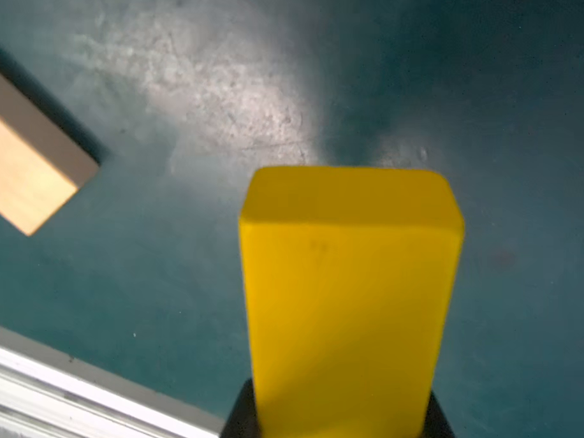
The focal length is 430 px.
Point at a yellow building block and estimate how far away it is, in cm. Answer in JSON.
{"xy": [350, 238], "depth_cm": 5.6}
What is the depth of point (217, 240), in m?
0.156
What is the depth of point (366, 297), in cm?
6.1
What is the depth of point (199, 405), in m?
0.199
